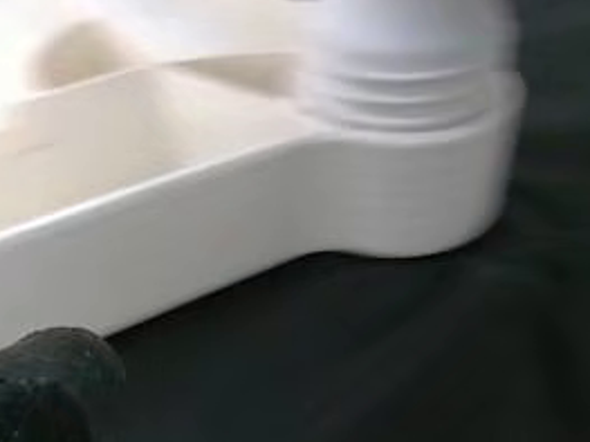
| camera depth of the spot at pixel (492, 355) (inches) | 9.9 |
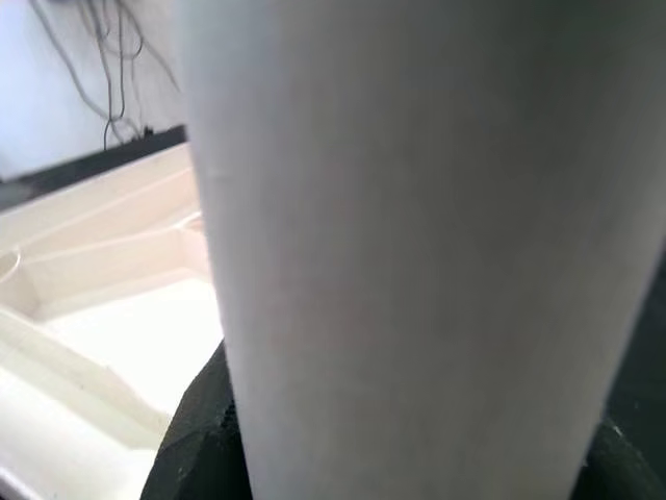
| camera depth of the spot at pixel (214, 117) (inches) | 1.9 |
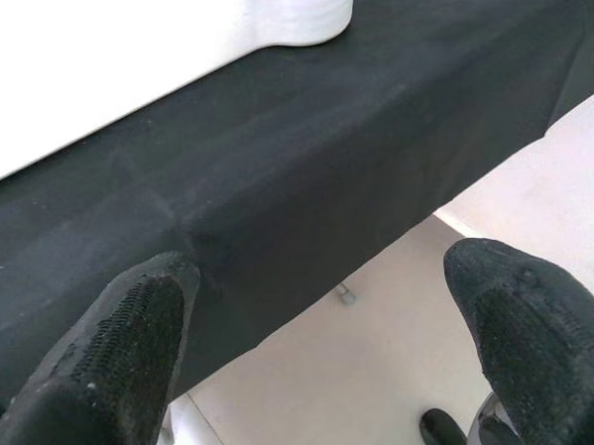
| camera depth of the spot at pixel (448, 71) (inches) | 8.9 |
